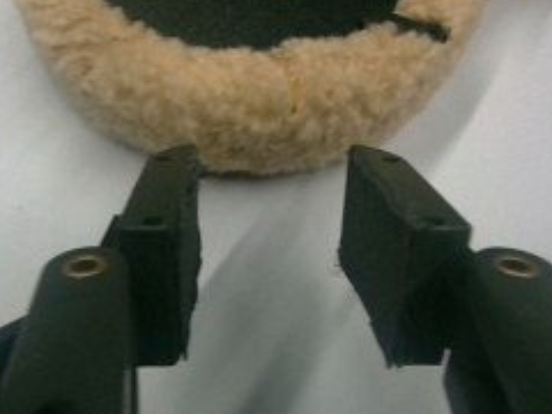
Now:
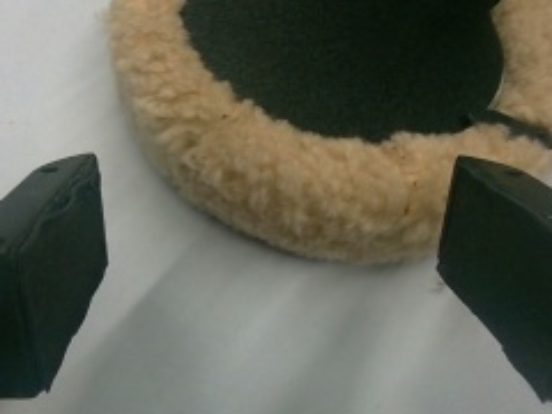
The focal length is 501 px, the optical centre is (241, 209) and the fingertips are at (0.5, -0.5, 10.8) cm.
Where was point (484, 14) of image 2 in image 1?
out of view
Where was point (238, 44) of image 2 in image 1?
out of view
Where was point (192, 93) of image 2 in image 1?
[82, 19]
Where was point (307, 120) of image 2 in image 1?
[198, 36]
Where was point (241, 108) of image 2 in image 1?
[131, 29]
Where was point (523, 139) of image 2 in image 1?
[411, 33]
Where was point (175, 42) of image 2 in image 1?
out of view
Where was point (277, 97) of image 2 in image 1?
[171, 19]
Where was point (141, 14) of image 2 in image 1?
out of view
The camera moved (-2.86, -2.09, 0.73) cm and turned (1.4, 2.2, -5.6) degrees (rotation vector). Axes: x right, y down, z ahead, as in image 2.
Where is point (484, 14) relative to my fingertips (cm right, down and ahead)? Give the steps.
In image 1: out of view, so can't triangulate
Estimated depth: about 14.9 cm
Right of the camera = (x - centre x) * depth / focal length = (484 - 241) * 14.9 / 501 = 7.2 cm
Down from the camera = (y - centre y) * depth / focal length = (14 - 209) * 14.9 / 501 = -5.8 cm
Offset = (right, down, depth) - fingertips = (7.2, -5.8, 14.9) - (0.5, -0.5, 10.8) = (6.7, -5.3, 4.1) cm
If I closed now, would that point be between the fingertips? no
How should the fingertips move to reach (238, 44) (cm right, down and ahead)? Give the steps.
In image 1: out of view, so can't triangulate
Estimated depth: about 13.1 cm
Right of the camera = (x - centre x) * depth / focal length = (238 - 241) * 13.1 / 501 = -0.1 cm
Down from the camera = (y - centre y) * depth / focal length = (44 - 209) * 13.1 / 501 = -4.3 cm
Offset = (right, down, depth) - fingertips = (-0.1, -4.3, 13.1) - (0.5, -0.5, 10.8) = (-0.6, -3.8, 2.3) cm
If I closed now, would that point be between the fingertips? no
